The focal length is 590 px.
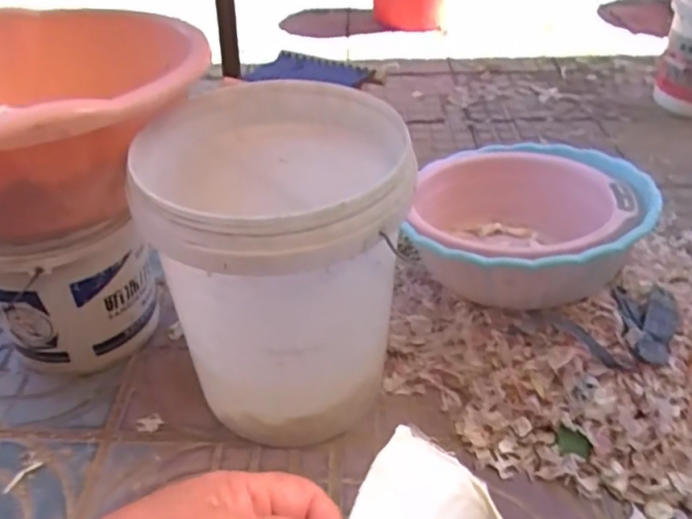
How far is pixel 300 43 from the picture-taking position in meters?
2.311

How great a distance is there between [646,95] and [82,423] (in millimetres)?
1402

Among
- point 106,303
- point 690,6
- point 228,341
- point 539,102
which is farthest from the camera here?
point 539,102

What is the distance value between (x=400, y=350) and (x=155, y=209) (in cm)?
44.0

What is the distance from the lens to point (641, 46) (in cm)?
194.0

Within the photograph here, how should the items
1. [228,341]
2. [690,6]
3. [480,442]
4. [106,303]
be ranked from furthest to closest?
[690,6]
[106,303]
[480,442]
[228,341]

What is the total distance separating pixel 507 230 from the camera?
0.969 m

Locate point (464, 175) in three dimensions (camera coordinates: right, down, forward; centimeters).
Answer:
(18.6, -13.3, 93.7)

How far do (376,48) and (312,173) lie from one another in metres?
1.361

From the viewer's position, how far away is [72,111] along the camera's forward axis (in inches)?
22.29

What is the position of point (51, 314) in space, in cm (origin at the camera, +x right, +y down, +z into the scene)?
(-41.4, 7.7, 79.8)

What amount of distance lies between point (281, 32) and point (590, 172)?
1623 mm

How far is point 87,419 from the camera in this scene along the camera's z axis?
0.817 m

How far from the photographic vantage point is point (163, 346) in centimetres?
94.3

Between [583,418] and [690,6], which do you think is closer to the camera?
[583,418]

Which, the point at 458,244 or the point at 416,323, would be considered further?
the point at 416,323

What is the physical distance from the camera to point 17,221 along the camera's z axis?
2.210 ft

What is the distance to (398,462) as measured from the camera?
0.794 ft

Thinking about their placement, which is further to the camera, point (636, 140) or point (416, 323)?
point (636, 140)

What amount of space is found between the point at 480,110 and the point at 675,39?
42.9cm

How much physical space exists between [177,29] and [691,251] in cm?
87.8

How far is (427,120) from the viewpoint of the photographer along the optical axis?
1.462 m

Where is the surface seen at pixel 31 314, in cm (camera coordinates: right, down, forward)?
(-44.2, 7.8, 79.8)
